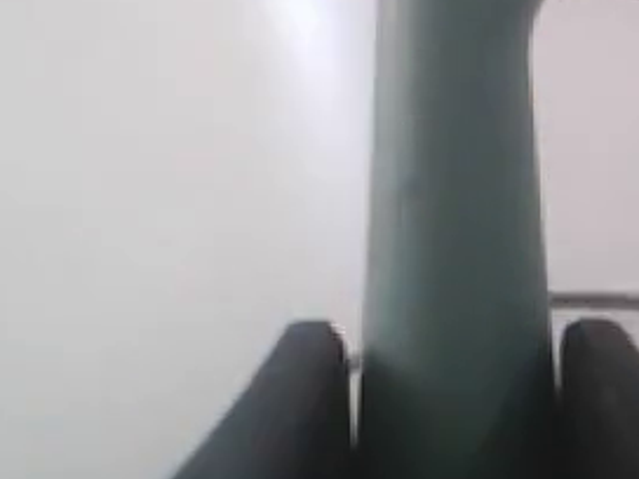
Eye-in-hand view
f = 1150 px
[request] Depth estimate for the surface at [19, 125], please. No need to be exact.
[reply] Roughly 74 cm.
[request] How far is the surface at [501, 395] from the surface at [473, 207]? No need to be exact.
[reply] Roughly 2 cm.
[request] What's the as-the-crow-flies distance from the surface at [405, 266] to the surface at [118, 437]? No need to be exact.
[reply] Roughly 44 cm.
